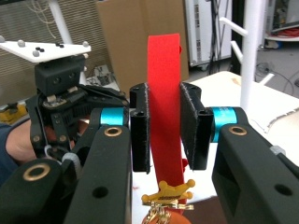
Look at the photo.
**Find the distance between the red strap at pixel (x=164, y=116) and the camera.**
Approx. 0.11 m.

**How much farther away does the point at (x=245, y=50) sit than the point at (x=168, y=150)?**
Approx. 0.20 m.

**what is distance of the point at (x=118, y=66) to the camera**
Approx. 1.88 m.

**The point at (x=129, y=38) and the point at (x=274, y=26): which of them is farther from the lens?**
The point at (x=274, y=26).

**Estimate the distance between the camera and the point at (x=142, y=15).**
Approx. 1.68 m.

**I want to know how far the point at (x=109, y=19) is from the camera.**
Approx. 1.64 m.

